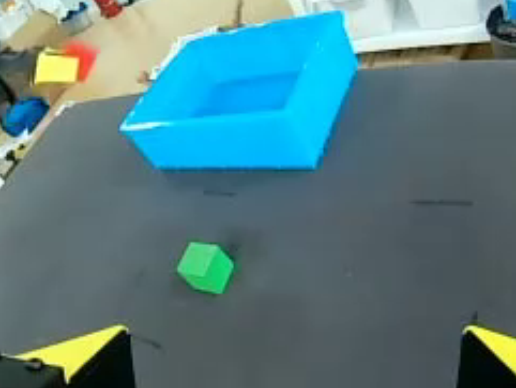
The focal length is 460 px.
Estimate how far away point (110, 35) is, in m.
3.587
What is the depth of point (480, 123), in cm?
37.7
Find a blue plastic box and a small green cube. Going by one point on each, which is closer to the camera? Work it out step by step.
Blue plastic box: pixel (247, 99), depth ≈ 53.9 cm
Small green cube: pixel (204, 266), depth ≈ 34.7 cm
Compare the depths: 34.7 < 53.9
Closer: small green cube
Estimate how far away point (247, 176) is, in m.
0.444
